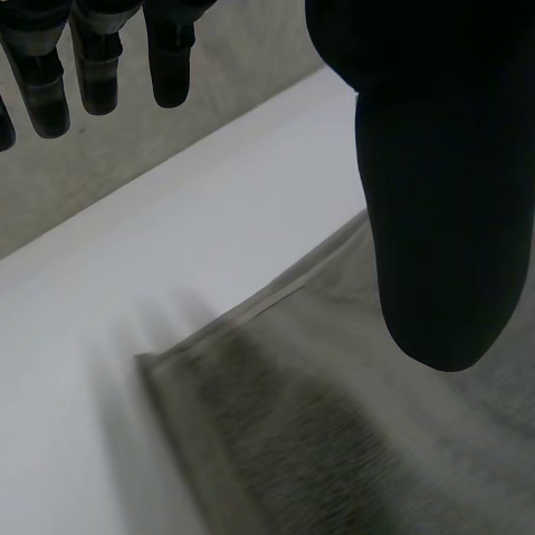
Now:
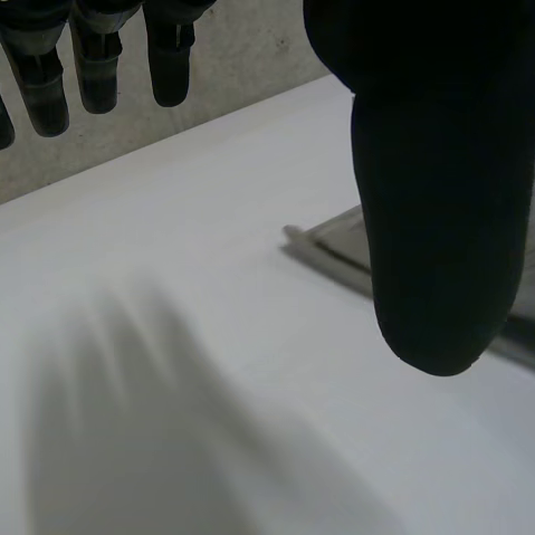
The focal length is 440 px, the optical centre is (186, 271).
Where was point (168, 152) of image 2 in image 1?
[219, 147]
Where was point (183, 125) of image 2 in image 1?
[230, 116]
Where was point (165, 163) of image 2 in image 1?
[219, 159]
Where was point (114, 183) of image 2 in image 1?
[171, 187]
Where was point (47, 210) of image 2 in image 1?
[110, 222]
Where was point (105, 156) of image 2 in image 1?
[156, 160]
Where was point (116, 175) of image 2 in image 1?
[171, 178]
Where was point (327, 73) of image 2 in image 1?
hidden
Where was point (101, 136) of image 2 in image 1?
[149, 141]
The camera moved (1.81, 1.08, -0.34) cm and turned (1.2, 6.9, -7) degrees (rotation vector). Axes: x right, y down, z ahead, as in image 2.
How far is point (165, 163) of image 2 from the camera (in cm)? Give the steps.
Same point in image 1: (219, 159)
Lens distortion: small
With the camera's turn undone = (219, 159) rotated by (-1.2, -6.9, 7) degrees = (179, 171)
Shift in x = 179 − 165 = 14 px
Pixels from centre = 179 − 186 = -7 px
Depth = (focal length × move right − pixels from centre × move ahead) / shift = (440 × 1.81 − (-7) × (-0.34)) / 14 = (796.4 − 2.38) / 14 = 794.02 / 14 = 56.7 cm
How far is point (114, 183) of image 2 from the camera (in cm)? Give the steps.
Same point in image 1: (171, 187)
Lens distortion: small
With the camera's turn undone = (171, 187) rotated by (-1.2, -6.9, 7) degrees = (128, 191)
Shift in x = 128 − 114 = 14 px
Pixels from centre = 128 − 186 = -58 px
Depth = (focal length × move right − pixels from centre × move ahead) / shift = (440 × 1.81 − (-58) × (-0.34)) / 14 = (796.4 − 19.72) / 14 = 776.68 / 14 = 55.5 cm
